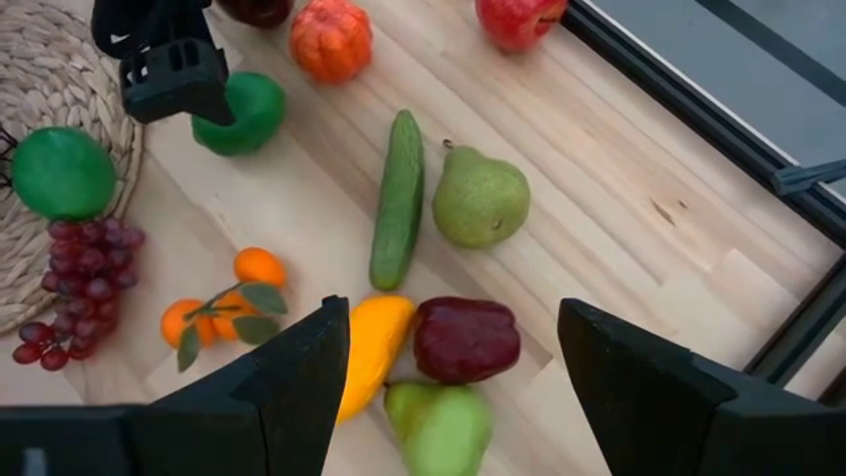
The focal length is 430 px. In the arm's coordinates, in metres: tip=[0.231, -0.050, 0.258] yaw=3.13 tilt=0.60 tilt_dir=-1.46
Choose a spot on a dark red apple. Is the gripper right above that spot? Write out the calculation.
Dark red apple: pixel (465, 336)
Spot straight below the gripper: (457, 334)
Gap right in the image ≈ 0.006 m
Gap up in the image ≈ -0.002 m
Image right, in the arm's axes = (cos(yaw), sin(yaw)) = (cos(3.13), sin(3.13)) = (-1.000, 0.012)
Image up, in the arm's axes = (-sin(yaw), cos(yaw)) = (-0.012, -1.000)
Move = gap right × image right + gap up × image up = 0.006 × (-1.000, 0.012) + (-0.002) × (-0.012, -1.000) = (-0.006, 0.002) m
New position = tip + move = (0.231, -0.050) + (-0.006, 0.002) = (0.225, -0.048) m
Length of the move = √((-0.006)² + 0.002²) = 0.006 m
Lined up (within 0.02 m)? 0.006 < 0.02, so yes
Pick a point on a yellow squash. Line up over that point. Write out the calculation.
Yellow squash: pixel (370, 347)
Spot straight below the gripper: (457, 334)
Gap right in the image ≈ -0.066 m
Gap up in the image ≈ -0.010 m
Image right, in the arm's axes = (cos(yaw), sin(yaw)) = (cos(3.13), sin(3.13)) = (-1.000, 0.012)
Image up, in the arm's axes = (-sin(yaw), cos(yaw)) = (-0.012, -1.000)
Move = gap right × image right + gap up × image up = -0.066 × (-1.000, 0.012) + (-0.010) × (-0.012, -1.000) = (0.066, 0.009) m
New position = tip + move = (0.231, -0.050) + (0.066, 0.009) = (0.297, -0.041) m
Length of the move = √(0.066² + 0.009²) = 0.067 m
Already lined up (within 0.02 m)? 0.067 ≥ 0.02, so no
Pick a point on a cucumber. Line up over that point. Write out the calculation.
Cucumber: pixel (395, 198)
Spot straight below the gripper: (457, 334)
Gap right in the image ≈ -0.050 m
Gap up in the image ≈ 0.113 m
Image right, in the arm's axes = (cos(yaw), sin(yaw)) = (cos(3.13), sin(3.13)) = (-1.000, 0.012)
Image up, in the arm's axes = (-sin(yaw), cos(yaw)) = (-0.012, -1.000)
Move = gap right × image right + gap up × image up = -0.050 × (-1.000, 0.012) + 0.113 × (-0.012, -1.000) = (0.049, -0.114) m
New position = tip + move = (0.231, -0.050) + (0.049, -0.114) = (0.280, -0.164) m
Length of the move = √(0.049² + (-0.114)²) = 0.124 m
Already lined up (within 0.02 m)? 0.124 ≥ 0.02, so no
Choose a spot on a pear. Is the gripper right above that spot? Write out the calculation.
Pear: pixel (479, 198)
Spot straight below the gripper: (457, 334)
Gap right in the image ≈ 0.018 m
Gap up in the image ≈ 0.100 m
Image right, in the arm's axes = (cos(yaw), sin(yaw)) = (cos(3.13), sin(3.13)) = (-1.000, 0.012)
Image up, in the arm's axes = (-sin(yaw), cos(yaw)) = (-0.012, -1.000)
Move = gap right × image right + gap up × image up = 0.018 × (-1.000, 0.012) + 0.100 × (-0.012, -1.000) = (-0.019, -0.100) m
New position = tip + move = (0.231, -0.050) + (-0.019, -0.100) = (0.212, -0.150) m
Length of the move = √((-0.019)² + (-0.100)²) = 0.102 m
Lined up (within 0.02 m)? 0.102 ≥ 0.02, so no
